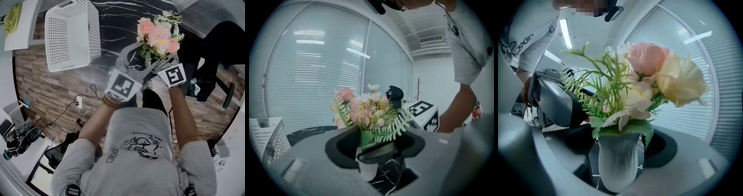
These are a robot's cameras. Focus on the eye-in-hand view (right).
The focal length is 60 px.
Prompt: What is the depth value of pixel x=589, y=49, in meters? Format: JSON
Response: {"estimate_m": 2.240}

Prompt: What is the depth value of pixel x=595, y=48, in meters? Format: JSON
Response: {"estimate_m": 2.224}

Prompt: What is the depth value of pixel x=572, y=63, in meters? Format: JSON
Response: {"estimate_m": 2.297}

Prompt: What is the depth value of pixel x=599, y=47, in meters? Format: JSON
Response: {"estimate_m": 2.215}

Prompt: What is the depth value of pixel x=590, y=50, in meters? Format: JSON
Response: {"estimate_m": 2.264}

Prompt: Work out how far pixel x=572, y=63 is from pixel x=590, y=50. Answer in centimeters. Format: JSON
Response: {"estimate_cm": 115.2}

